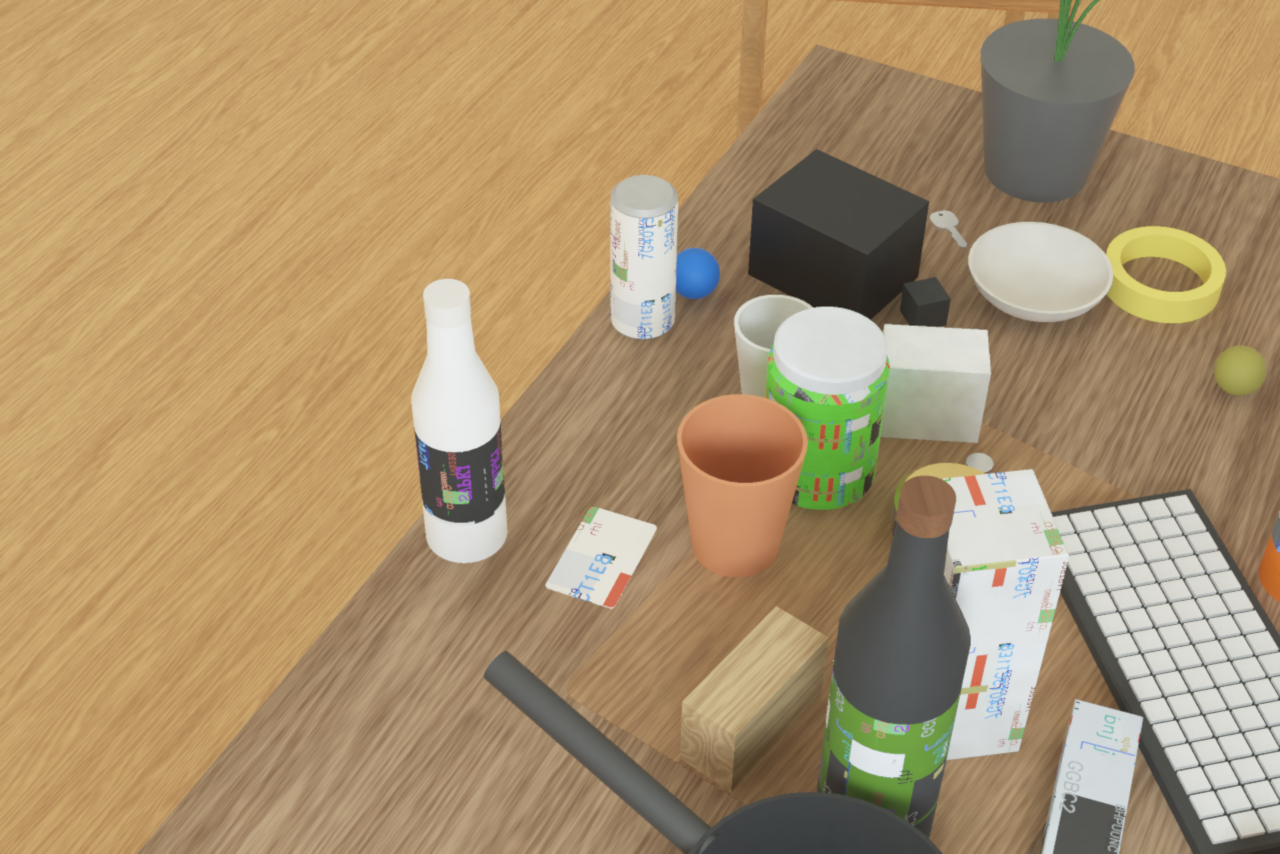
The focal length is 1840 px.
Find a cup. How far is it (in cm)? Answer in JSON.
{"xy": [739, 453], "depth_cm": 133.8}
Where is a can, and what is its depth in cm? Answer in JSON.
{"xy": [643, 256], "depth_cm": 144.8}
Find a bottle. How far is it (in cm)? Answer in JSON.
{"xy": [899, 668], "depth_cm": 102.7}
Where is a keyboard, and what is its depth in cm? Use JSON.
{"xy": [1183, 661], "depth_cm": 125.8}
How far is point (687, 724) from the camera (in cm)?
118.7
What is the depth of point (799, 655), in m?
1.203
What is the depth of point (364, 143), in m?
2.796
